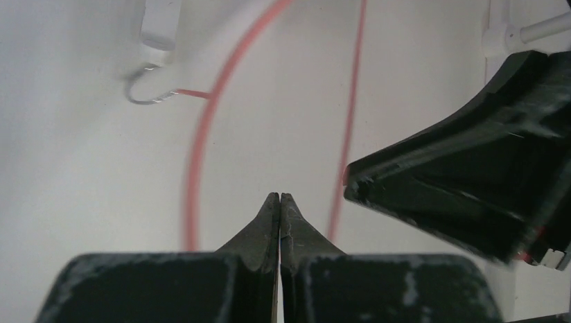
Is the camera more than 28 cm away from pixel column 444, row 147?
No.
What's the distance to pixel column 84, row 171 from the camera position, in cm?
25.3 cm.
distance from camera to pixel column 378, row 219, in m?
0.392 m.
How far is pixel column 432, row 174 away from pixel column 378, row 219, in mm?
259 mm.
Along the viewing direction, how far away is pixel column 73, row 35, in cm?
25.0 cm.
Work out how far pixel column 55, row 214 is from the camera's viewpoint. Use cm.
24.4 cm.
